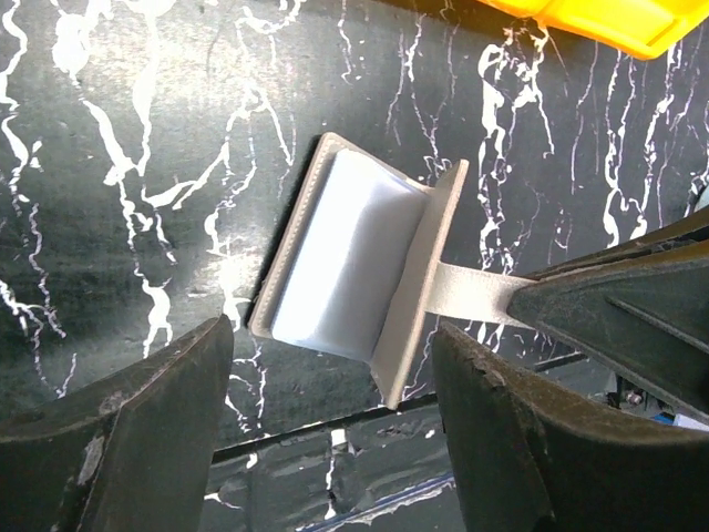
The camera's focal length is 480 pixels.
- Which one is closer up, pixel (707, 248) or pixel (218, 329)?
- pixel (218, 329)
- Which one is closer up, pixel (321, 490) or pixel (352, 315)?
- pixel (352, 315)
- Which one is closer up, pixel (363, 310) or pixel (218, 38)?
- pixel (218, 38)
